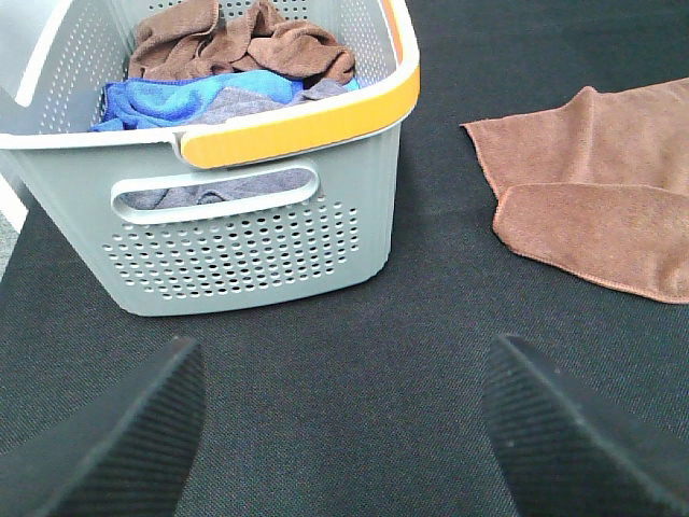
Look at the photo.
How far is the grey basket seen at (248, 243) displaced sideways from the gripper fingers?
Left 6.1 cm

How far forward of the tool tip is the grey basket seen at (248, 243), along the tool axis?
About 23.4 cm

